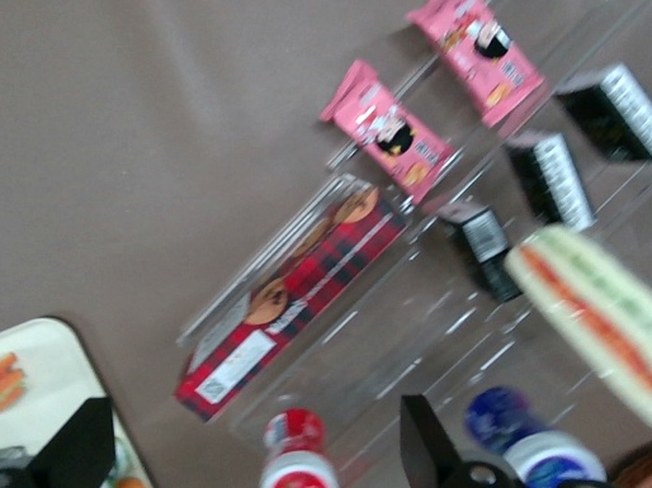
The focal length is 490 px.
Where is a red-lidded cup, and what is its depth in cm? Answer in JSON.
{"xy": [301, 484], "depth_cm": 35.2}
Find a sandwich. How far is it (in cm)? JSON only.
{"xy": [608, 322], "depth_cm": 29.5}
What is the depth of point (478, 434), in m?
0.347
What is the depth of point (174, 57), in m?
0.466
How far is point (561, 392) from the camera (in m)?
0.527
